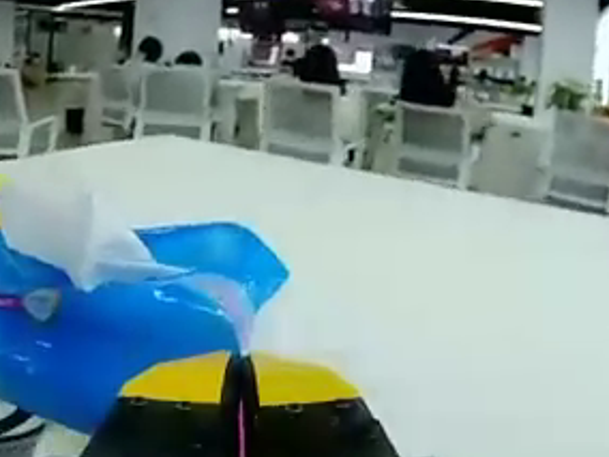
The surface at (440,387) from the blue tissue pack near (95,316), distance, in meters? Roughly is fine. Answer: about 0.29 meters
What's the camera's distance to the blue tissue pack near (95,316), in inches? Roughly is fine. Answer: about 6 inches
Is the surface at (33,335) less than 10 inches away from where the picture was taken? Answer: yes
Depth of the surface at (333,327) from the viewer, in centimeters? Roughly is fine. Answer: about 42 centimeters
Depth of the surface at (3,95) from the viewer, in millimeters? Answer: about 1997 millimeters
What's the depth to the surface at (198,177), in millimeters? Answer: about 881 millimeters
